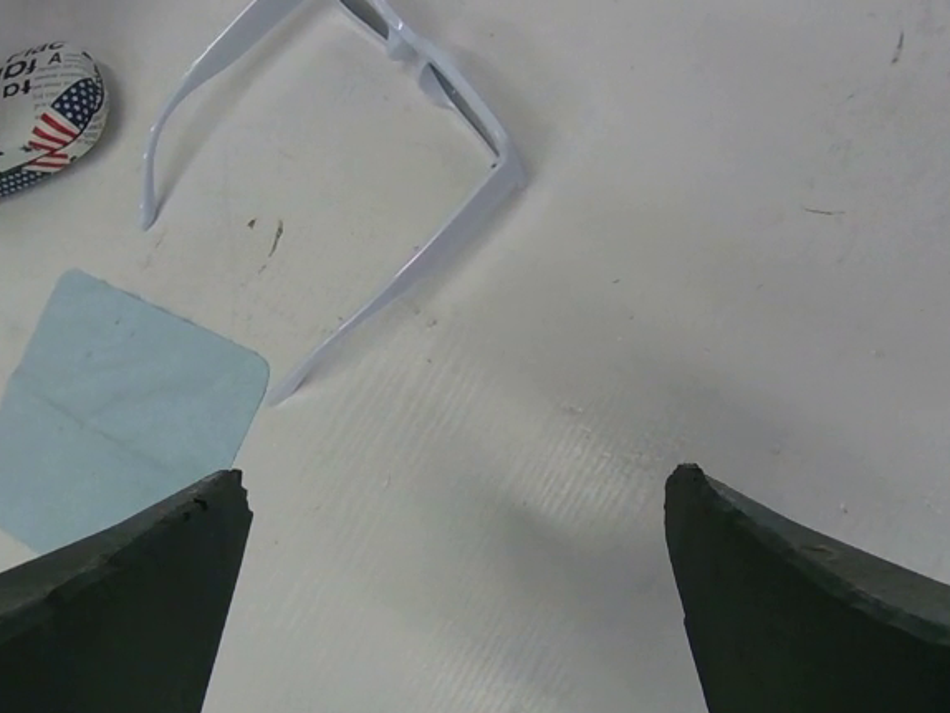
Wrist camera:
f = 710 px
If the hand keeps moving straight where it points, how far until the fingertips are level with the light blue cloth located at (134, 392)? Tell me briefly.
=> About 13.6 centimeters, forward only.
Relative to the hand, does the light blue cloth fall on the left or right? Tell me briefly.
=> Going by the photo, left.
